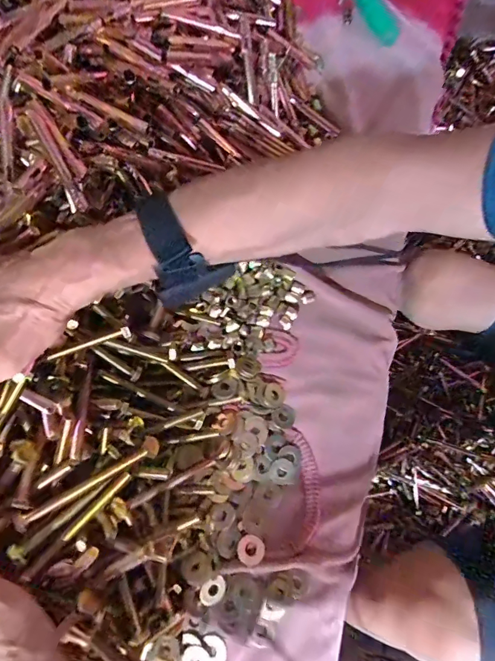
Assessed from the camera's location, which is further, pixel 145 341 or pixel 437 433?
pixel 437 433

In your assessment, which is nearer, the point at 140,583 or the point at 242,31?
the point at 140,583

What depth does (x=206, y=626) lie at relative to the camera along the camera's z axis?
36.7 cm

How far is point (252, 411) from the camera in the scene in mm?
409

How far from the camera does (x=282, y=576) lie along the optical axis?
0.373 m

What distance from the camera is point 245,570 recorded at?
1.220 feet

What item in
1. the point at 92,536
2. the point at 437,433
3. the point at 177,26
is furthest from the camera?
the point at 437,433

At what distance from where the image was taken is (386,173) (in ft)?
0.826

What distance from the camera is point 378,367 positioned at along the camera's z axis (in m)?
0.437

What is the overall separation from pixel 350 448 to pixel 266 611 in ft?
0.546

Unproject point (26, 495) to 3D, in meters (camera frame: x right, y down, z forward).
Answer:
(-0.167, 0.124, 0.307)

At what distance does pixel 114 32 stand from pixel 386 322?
1.285ft

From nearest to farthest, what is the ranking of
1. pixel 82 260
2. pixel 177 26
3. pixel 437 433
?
pixel 82 260, pixel 177 26, pixel 437 433

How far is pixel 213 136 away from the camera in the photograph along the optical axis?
41.3 centimetres

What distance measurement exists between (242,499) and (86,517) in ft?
0.467

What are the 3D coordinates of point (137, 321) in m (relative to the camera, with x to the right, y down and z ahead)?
(-0.108, -0.009, 0.399)

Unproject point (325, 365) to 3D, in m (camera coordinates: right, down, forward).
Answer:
(0.083, 0.037, 0.430)

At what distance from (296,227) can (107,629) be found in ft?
1.168

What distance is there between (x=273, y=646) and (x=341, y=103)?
0.591m

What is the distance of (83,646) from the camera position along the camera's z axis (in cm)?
33.1

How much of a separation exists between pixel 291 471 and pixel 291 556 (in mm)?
74

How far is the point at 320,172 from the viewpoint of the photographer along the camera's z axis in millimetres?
256

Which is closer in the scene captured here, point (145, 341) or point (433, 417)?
point (145, 341)
